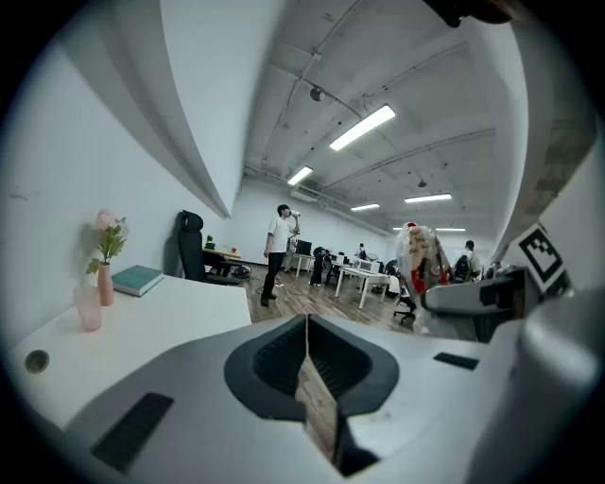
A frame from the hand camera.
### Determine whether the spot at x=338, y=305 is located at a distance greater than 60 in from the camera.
Yes

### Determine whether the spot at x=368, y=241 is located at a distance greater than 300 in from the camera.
No

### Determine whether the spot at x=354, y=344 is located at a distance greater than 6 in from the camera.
No

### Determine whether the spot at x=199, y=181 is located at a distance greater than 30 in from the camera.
Yes

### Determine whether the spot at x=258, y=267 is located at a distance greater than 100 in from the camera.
Yes

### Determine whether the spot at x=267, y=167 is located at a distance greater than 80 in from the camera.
Yes

